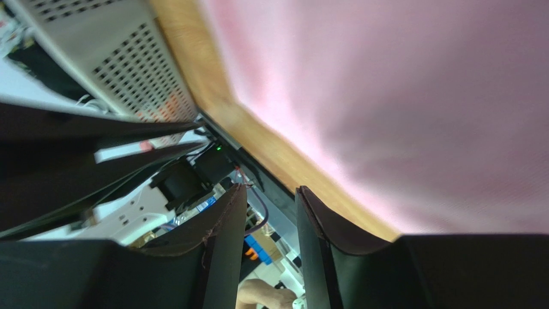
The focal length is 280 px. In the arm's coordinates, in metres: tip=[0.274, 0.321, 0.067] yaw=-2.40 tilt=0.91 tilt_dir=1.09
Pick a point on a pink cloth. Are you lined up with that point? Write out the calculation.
Pink cloth: at (399, 85)
Spot straight below the gripper: (337, 130)
Error right in the image ≈ 0.017 m
Error up in the image ≈ 0.059 m
Image right, in the arm's axes = (cos(yaw), sin(yaw)) = (cos(-2.40), sin(-2.40)) = (-0.737, -0.675)
Image up, in the arm's axes = (-sin(yaw), cos(yaw)) = (0.675, -0.737)
Move = error right × image right + error up × image up = 0.017 × (-0.737, -0.675) + 0.059 × (0.675, -0.737) = (0.027, -0.055) m
New position = tip + move = (0.274, 0.321) + (0.027, -0.055) = (0.301, 0.266) m
Length of the move = √(0.027² + (-0.055)²) = 0.061 m
Lined up (within 0.02 m)? 0.061 ≥ 0.02, so no
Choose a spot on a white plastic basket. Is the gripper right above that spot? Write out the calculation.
White plastic basket: at (98, 34)
Spot straight below the gripper: (337, 130)
Error right in the image ≈ -0.247 m
Error up in the image ≈ -0.058 m (as if seen from straight overhead; perspective puts the point's pixel above the landing spot)
Image right, in the arm's axes = (cos(yaw), sin(yaw)) = (cos(-2.40), sin(-2.40)) = (-0.737, -0.675)
Image up, in the arm's axes = (-sin(yaw), cos(yaw)) = (0.675, -0.737)
Move = error right × image right + error up × image up = -0.247 × (-0.737, -0.675) + (-0.058) × (0.675, -0.737) = (0.143, 0.209) m
New position = tip + move = (0.274, 0.321) + (0.143, 0.209) = (0.417, 0.530) m
Length of the move = √(0.143² + 0.209²) = 0.253 m
Lined up (within 0.02 m)? 0.253 ≥ 0.02, so no
